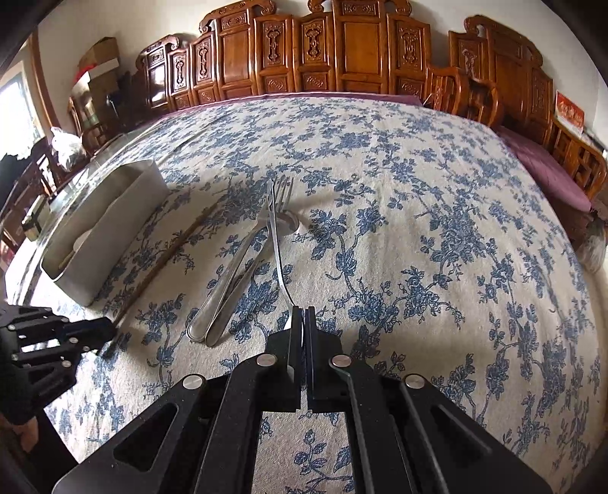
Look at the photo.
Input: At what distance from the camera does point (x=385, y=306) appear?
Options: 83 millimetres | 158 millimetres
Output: 158 millimetres
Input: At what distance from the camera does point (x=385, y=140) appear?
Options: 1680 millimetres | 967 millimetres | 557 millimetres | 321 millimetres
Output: 321 millimetres
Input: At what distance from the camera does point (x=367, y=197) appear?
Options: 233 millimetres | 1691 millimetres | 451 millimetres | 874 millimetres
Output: 233 millimetres
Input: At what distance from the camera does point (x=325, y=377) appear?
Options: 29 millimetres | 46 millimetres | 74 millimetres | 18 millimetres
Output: 74 millimetres
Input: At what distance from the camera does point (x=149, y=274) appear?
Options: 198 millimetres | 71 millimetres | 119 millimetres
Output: 198 millimetres
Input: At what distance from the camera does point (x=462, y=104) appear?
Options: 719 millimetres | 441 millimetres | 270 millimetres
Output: 441 millimetres
